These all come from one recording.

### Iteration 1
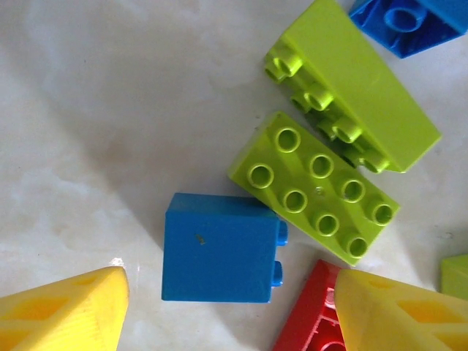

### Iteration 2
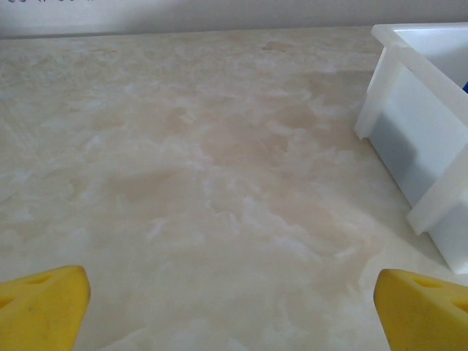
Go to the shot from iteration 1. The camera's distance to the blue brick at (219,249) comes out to 0.097 meters.
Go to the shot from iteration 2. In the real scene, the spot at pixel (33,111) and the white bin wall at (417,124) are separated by 0.316 meters, point to point.
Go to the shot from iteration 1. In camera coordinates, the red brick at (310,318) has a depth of 0.118 meters.
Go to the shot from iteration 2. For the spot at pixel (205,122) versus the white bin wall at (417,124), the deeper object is the spot at pixel (205,122).
